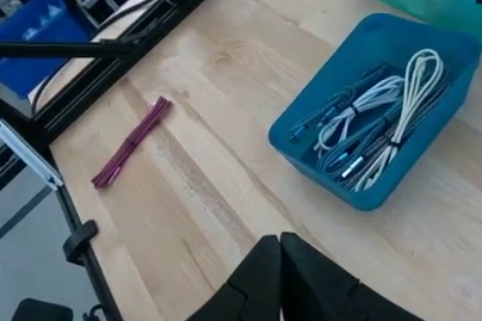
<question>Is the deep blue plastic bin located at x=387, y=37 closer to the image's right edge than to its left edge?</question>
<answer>yes</answer>
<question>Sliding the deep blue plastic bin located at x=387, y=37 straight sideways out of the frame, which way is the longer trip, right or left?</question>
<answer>left</answer>
